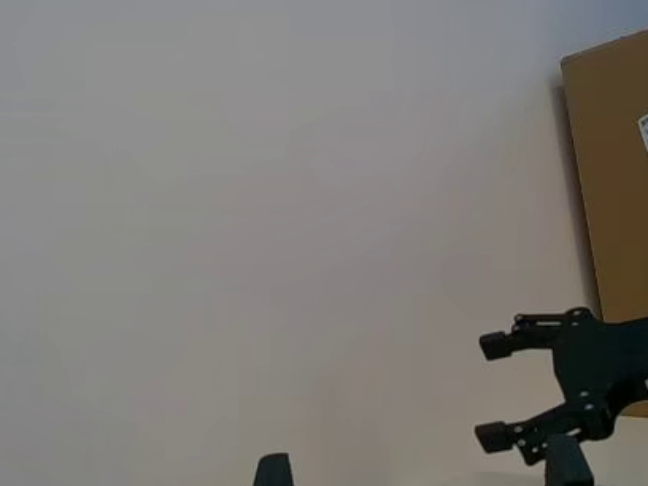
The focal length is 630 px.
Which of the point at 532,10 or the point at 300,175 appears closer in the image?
the point at 300,175

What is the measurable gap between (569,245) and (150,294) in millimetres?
607

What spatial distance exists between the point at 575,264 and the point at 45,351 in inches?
27.28

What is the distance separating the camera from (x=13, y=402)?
389 mm

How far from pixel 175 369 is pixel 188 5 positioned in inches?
10.69

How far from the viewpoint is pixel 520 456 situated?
27.84 inches

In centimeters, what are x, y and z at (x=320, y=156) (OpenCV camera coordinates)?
(-0.2, -7.6, 56.1)

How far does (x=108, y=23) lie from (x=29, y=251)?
167 mm

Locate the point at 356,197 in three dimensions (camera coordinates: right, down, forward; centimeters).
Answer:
(3.1, -4.2, 58.6)

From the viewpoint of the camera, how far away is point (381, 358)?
23.08 inches

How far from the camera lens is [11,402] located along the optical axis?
1.273 feet

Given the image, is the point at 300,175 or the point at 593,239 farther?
the point at 593,239

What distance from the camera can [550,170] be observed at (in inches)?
32.44

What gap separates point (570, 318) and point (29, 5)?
1.308 ft

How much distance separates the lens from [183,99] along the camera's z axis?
481 millimetres

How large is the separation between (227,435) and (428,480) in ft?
0.794

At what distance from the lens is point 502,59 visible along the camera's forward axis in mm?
767

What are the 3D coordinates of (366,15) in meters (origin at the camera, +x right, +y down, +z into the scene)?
(0.042, -0.222, 0.615)

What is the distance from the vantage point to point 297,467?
1.684ft

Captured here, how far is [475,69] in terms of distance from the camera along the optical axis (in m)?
0.726

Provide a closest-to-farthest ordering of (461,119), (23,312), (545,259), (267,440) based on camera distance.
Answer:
(23,312), (267,440), (461,119), (545,259)

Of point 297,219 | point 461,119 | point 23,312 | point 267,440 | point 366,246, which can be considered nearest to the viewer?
point 23,312

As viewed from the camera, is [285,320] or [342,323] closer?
[285,320]
